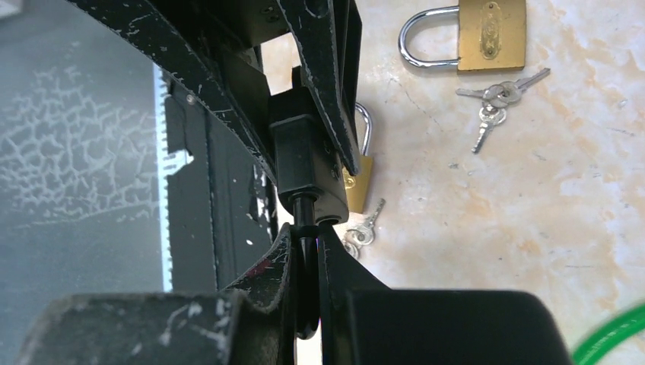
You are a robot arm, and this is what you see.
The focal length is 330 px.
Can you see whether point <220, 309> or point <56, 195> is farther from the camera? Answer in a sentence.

For point <220, 309> versus point <56, 195>, the deeper object is point <56, 195>.

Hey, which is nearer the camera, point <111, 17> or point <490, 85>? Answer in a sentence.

Of point <111, 17> and point <490, 85>, the shallower in depth is point <111, 17>.

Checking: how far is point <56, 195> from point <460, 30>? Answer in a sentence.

Measured point to point, point <56, 195> and point <460, 30> are 48.3 cm apart.

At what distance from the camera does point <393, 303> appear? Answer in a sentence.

From the look of it, point <393, 303> is 3.4 cm from the camera.

